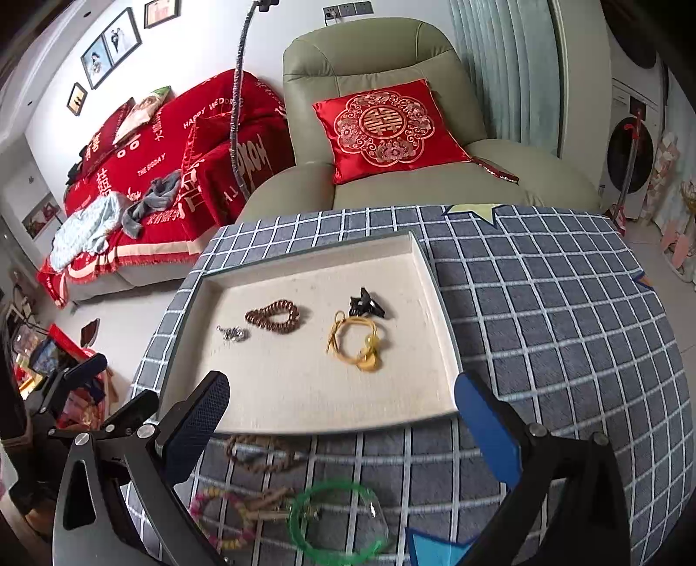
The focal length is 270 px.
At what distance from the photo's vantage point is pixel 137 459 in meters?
0.049

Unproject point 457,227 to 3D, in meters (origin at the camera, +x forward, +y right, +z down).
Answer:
(0.338, 0.162, -0.096)

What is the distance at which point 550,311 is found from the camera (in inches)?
8.79

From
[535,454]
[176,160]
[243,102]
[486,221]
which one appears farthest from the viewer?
[176,160]

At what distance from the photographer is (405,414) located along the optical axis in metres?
0.202

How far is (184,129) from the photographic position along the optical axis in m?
1.103

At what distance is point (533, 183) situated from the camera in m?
0.495

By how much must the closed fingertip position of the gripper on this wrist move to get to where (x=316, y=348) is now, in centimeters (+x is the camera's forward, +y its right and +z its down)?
(13.2, -2.6, 1.4)

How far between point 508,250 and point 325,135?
0.816 meters

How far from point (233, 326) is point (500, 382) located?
0.295m

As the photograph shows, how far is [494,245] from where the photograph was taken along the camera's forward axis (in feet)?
0.987

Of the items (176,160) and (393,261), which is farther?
(176,160)

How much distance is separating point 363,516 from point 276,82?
1.735 metres

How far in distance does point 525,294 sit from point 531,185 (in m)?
0.461

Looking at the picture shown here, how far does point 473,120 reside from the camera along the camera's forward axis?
0.771 metres

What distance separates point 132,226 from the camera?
3.047ft

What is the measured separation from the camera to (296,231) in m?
0.417

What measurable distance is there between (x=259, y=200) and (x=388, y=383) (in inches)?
22.96

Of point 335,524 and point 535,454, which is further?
point 335,524

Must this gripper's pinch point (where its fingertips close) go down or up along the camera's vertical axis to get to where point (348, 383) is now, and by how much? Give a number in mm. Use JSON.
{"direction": "down", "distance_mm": 40}

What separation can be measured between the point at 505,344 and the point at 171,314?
43.9 cm

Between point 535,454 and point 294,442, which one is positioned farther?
point 294,442

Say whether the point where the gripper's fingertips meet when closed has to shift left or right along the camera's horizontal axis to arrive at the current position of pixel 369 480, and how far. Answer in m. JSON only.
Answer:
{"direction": "right", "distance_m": 0.021}

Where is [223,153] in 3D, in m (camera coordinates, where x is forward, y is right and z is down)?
(0.768, -0.406, -0.496)

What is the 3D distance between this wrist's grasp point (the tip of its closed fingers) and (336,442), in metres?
0.110

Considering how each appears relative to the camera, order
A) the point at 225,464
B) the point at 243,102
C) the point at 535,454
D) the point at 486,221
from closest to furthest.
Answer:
the point at 535,454, the point at 225,464, the point at 486,221, the point at 243,102

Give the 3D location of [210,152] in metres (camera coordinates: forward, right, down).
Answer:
(0.783, -0.470, -0.525)
